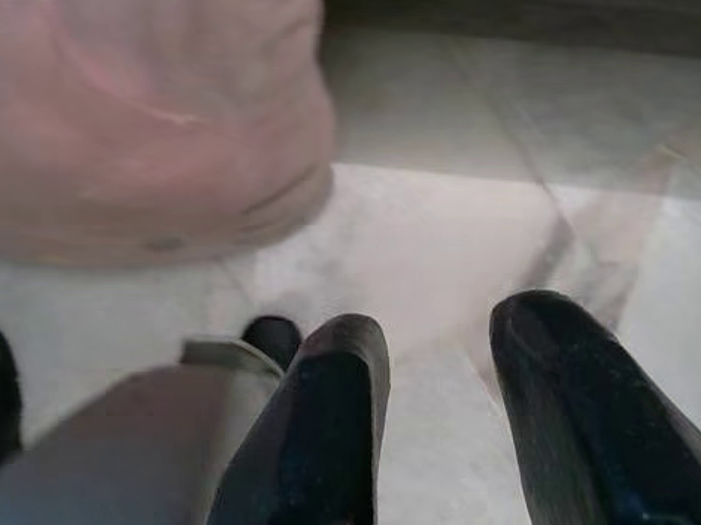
Q1. How far is point (x=364, y=255) from where the picture was taken?
A1. 64.6 cm.

Q2. Can you estimate how far point (x=114, y=100) is from point (x=85, y=197)?
A2. 9.1 cm.

Q3. Need depth of point (x=24, y=145) from the camera.
A3. 33.5 cm.

Q4. How far is point (x=583, y=245) from where the picture was taken?
A4. 65.2 cm.

Q5. How far does the camera sit from point (x=85, y=197)?
A5. 38.5 cm.

Q6. How far back from the lens is point (x=69, y=191)?
A6. 37.5 cm.

Q7. Is it point (x=114, y=100) or point (x=513, y=340) that's farther from the camera?
A7. Point (x=114, y=100).

Q8. Based on this photo, what's the distance between point (x=364, y=255) and point (x=583, y=245)?
A8. 23.6 cm.

